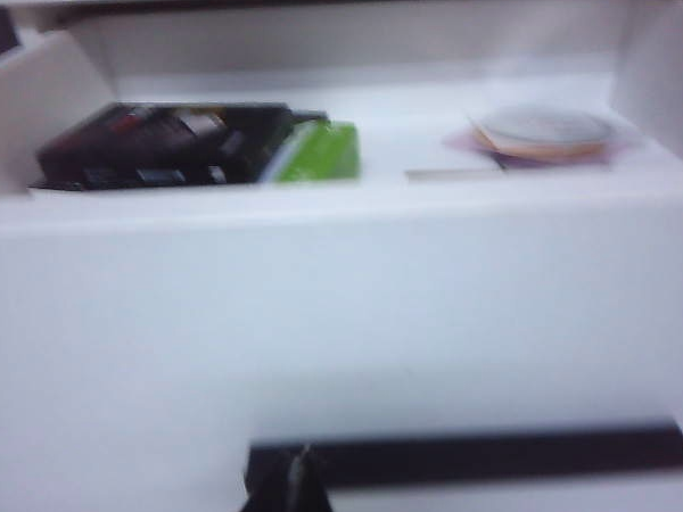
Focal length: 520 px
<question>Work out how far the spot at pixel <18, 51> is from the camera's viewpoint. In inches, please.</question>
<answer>The z-distance from the camera to the spot at pixel <18, 51> is 15.5 in.</answer>
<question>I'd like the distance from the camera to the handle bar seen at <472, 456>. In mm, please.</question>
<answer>The distance from the camera to the handle bar seen at <472, 456> is 178 mm.</answer>
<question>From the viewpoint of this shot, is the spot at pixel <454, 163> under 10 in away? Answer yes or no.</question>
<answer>No</answer>
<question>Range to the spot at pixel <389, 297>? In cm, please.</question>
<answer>The spot at pixel <389, 297> sits 15.8 cm from the camera.</answer>
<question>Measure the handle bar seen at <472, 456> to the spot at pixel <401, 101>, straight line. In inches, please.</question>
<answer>From the handle bar seen at <472, 456> to the spot at pixel <401, 101> it is 17.4 in.</answer>
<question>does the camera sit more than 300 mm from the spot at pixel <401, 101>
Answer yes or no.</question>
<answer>Yes</answer>
